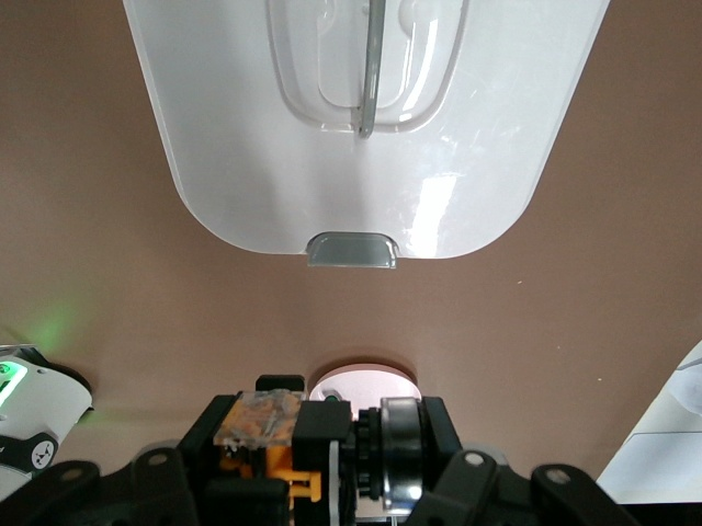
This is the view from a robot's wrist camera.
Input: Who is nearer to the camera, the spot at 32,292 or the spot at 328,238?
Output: the spot at 328,238
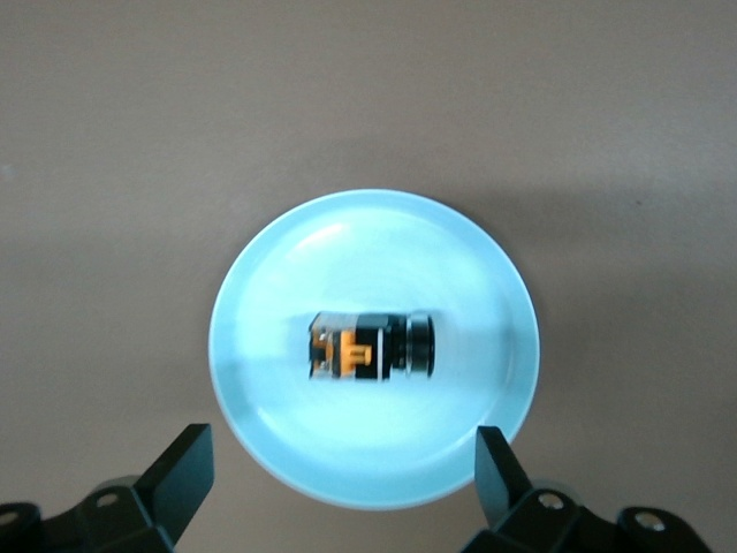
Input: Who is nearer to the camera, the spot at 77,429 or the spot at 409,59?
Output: the spot at 409,59
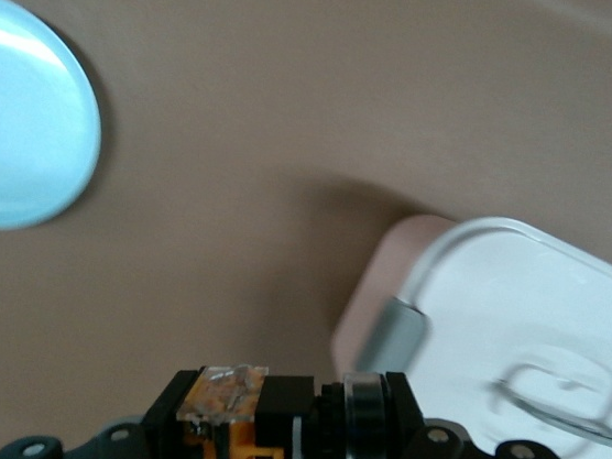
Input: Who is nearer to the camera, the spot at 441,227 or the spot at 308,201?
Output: the spot at 441,227
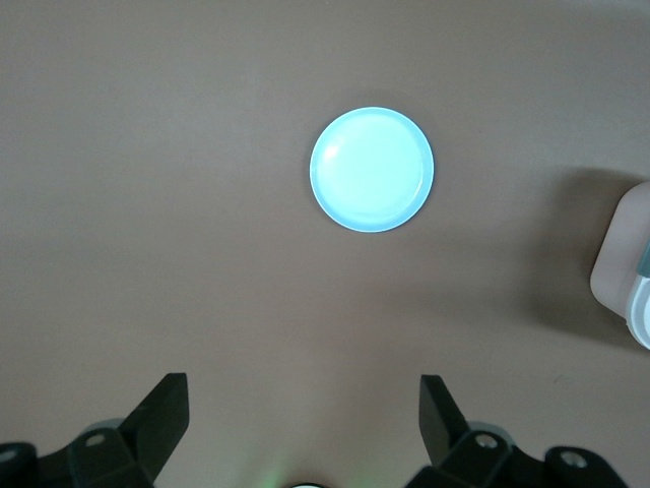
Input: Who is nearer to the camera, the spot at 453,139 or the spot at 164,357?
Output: the spot at 453,139
